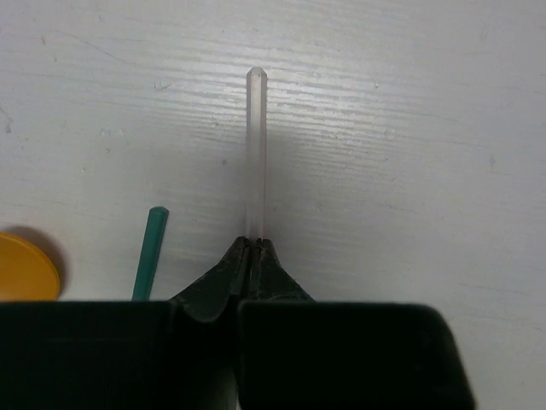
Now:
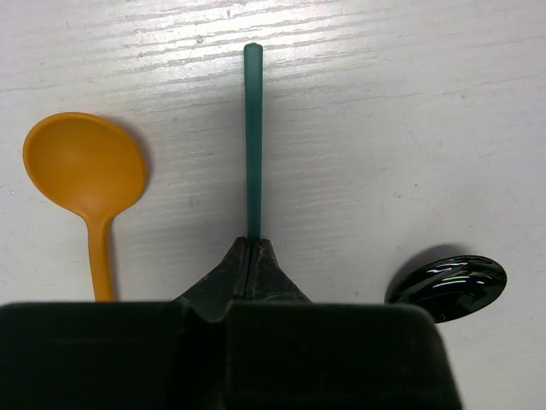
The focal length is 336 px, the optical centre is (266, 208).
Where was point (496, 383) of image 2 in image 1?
out of view
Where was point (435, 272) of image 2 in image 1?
out of view
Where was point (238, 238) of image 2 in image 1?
on the gripper
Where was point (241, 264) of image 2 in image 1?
on the gripper
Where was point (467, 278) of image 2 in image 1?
out of view
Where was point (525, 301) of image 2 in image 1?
out of view
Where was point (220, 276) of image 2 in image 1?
on the gripper
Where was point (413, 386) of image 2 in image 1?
on the gripper
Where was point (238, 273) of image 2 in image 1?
on the gripper
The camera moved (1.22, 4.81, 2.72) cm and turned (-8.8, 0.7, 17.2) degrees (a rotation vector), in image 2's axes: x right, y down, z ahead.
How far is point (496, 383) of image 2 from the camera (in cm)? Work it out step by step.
In image 1: out of view, so can't triangulate
Depth by eye ~ 19.4 cm
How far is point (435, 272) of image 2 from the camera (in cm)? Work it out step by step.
In image 1: out of view, so can't triangulate
Depth by eye ~ 14.7 cm
